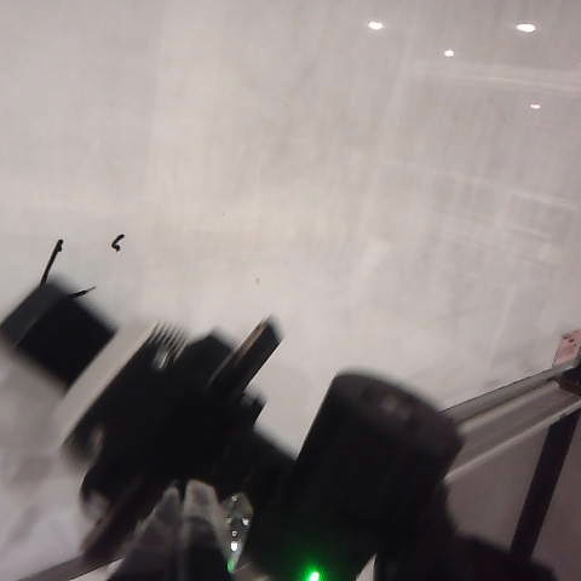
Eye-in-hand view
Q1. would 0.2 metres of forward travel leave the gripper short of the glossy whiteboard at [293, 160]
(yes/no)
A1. Yes

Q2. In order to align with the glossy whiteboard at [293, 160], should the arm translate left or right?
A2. Right

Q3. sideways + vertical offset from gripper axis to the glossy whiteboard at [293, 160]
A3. Right by 0.053 metres, down by 0.039 metres

